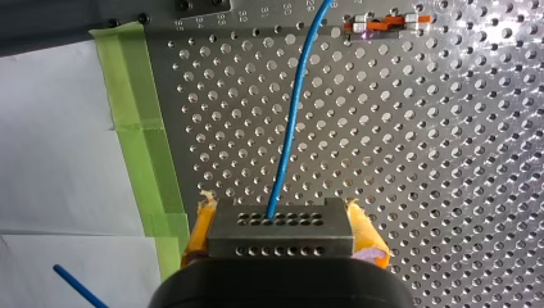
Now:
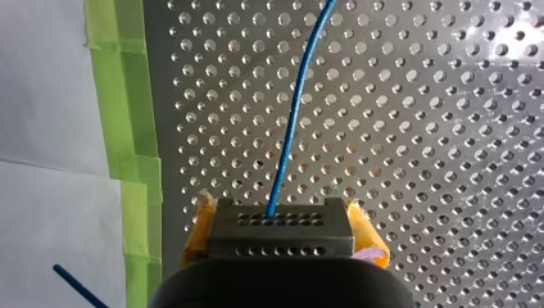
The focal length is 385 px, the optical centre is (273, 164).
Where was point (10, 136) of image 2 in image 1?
[55, 212]
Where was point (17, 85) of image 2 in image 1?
[57, 169]
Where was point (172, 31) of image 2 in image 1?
[184, 108]
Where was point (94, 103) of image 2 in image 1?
[125, 175]
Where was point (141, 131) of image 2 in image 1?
[168, 193]
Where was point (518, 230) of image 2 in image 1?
[501, 231]
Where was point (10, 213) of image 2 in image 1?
[60, 278]
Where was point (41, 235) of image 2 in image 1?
hidden
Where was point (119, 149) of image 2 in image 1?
[151, 210]
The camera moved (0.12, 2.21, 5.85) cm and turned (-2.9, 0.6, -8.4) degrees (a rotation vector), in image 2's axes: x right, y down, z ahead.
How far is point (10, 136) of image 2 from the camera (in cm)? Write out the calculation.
In image 1: (55, 212)
Lens distortion: small
Corrected for the turn = (55, 212) rotated by (2.9, -0.6, 8.4) degrees = (47, 160)
Shift in x = 47 - 10 = 37 px
Pixels from centre = 47 - 273 = -226 px
Depth = (focal length · move right - pixels from centre · move ahead) / shift = (385 · 0.12 - (-226) · 5.85) / 37 = (46.2 - (-1322.1)) / 37 = 1368.3 / 37 = 37.0 cm
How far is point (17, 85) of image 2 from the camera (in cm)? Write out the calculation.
In image 1: (57, 169)
Lens distortion: small
Corrected for the turn = (57, 169) rotated by (2.9, -0.6, 8.4) degrees = (54, 117)
Shift in x = 54 - 17 = 37 px
Pixels from centre = 54 - 273 = -219 px
Depth = (focal length · move right - pixels from centre · move ahead) / shift = (385 · 0.12 - (-219) · 5.85) / 37 = (46.2 - (-1281.15)) / 37 = 1327.35 / 37 = 35.9 cm
